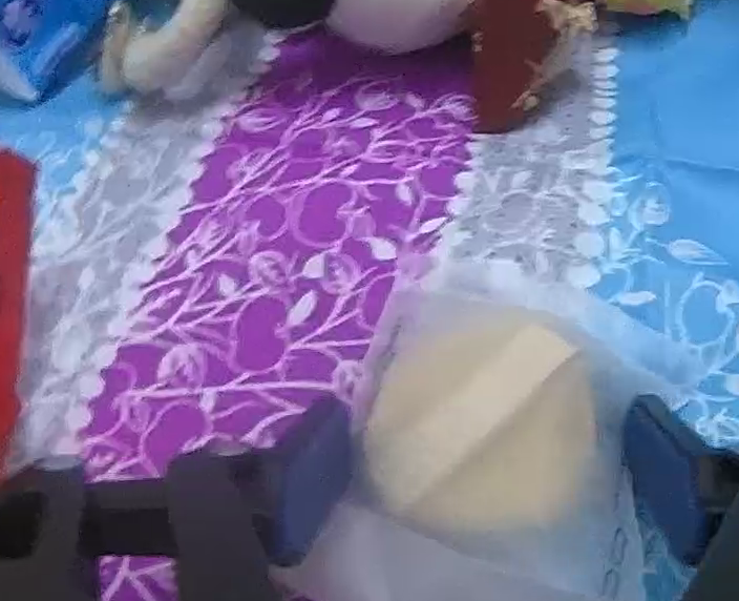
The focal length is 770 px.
### What is the distance between the camera and point (15, 262)? No need to be exact.
About 0.18 m.

### At what distance from the camera does point (542, 516) appear? No need to be exact.
It's 0.13 m away.

### Nearer to camera: point (243, 485), or point (591, 369)?
Should be point (243, 485).

### Of the two, point (398, 401) and point (335, 223), which one is farther back?
Point (335, 223) is further away.

